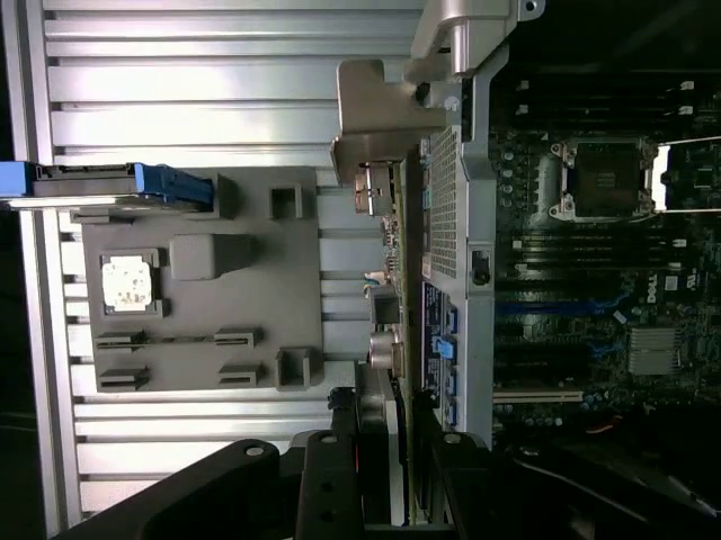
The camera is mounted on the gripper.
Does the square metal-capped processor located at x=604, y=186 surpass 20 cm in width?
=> no
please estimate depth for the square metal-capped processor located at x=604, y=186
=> It's about 39.3 cm away.
